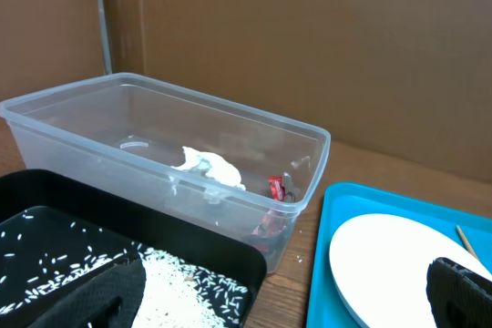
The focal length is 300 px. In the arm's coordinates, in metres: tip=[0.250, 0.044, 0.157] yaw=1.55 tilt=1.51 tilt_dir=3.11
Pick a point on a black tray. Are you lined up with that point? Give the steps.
Black tray: at (36, 191)
Where the gripper would land if lowered straight down: below the image
Gap right in the image ≈ -0.231 m
Gap up in the image ≈ 0.181 m
Image right, in the arm's axes = (cos(yaw), sin(yaw)) = (cos(1.55), sin(1.55)) = (0.021, 1.000)
Image up, in the arm's axes = (-sin(yaw), cos(yaw)) = (-1.000, 0.021)
Move = gap right * image right + gap up * image up = -0.231 * (0.021, 1.000) + 0.181 * (-1.000, 0.021) = (-0.186, -0.227) m
Target = tip + move = (0.250, 0.044) + (-0.186, -0.227) = (0.064, -0.183) m
Length of the move = sqrt((-0.186)^2 + (-0.227)^2) = 0.293 m
Lined up (within 0.02 m)? 0.293 >= 0.02, so no
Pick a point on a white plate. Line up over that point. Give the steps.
White plate: at (384, 247)
Where the gripper would land if lowered straight down: below the image
Gap right in the image ≈ 0.153 m
Gap up in the image ≈ 0.193 m
Image right, in the arm's axes = (cos(yaw), sin(yaw)) = (cos(1.55), sin(1.55)) = (0.021, 1.000)
Image up, in the arm's axes = (-sin(yaw), cos(yaw)) = (-1.000, 0.021)
Move = gap right * image right + gap up * image up = 0.153 * (0.021, 1.000) + 0.193 * (-1.000, 0.021) = (-0.190, 0.157) m
Target = tip + move = (0.250, 0.044) + (-0.190, 0.157) = (0.060, 0.201) m
Length of the move = sqrt((-0.190)^2 + 0.157^2) = 0.246 m
Lined up to begin with (within 0.02 m)? 0.246 >= 0.02, so no
